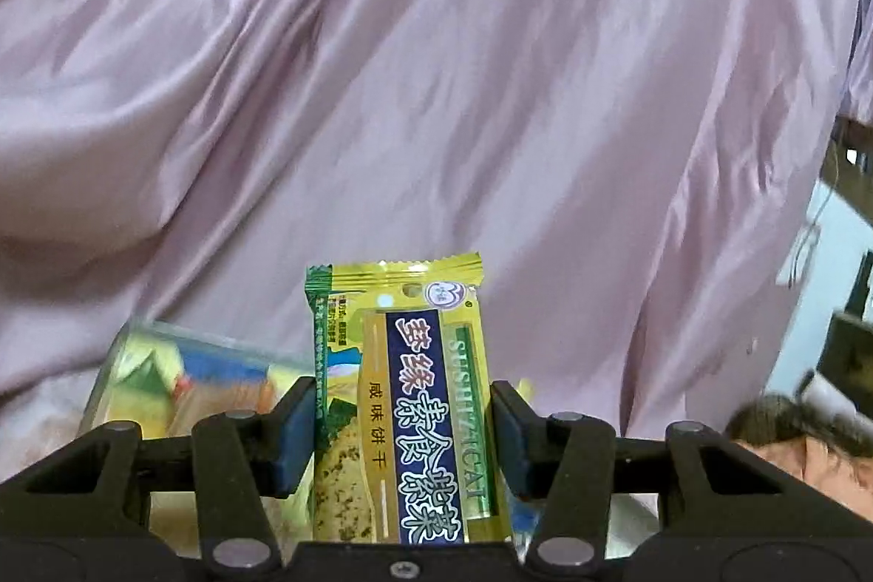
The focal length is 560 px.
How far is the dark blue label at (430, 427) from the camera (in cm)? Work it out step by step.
Real size: about 1.5 cm
Edge pixels: (393, 429), (452, 426)
Size in pixels = sqrt((452 - 393)^2 + (429 - 426)^2) = 59 px
Depth = focal length * real size / size in pixels = 560 * 1.5 / 59 = 14.2 cm
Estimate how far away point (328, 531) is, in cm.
12.2
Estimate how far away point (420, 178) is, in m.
0.532
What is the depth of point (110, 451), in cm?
8.1
